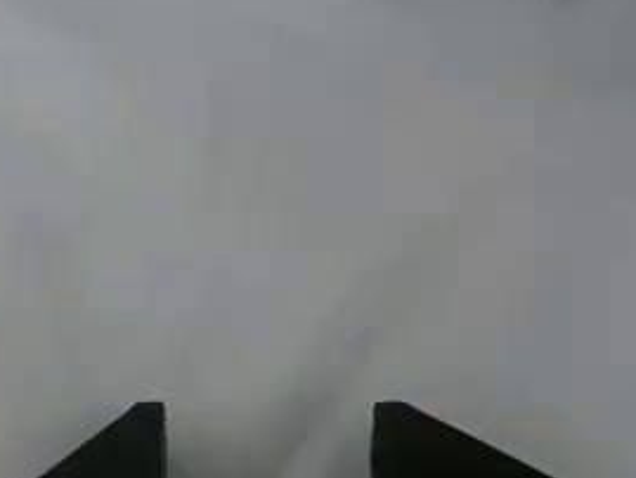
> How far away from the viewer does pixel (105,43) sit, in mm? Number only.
158
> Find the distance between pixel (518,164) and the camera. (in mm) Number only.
159
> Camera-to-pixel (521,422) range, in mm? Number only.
124
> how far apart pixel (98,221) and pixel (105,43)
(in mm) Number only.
47
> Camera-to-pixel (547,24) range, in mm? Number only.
188
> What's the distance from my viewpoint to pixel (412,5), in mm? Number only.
184
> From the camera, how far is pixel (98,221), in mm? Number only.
130
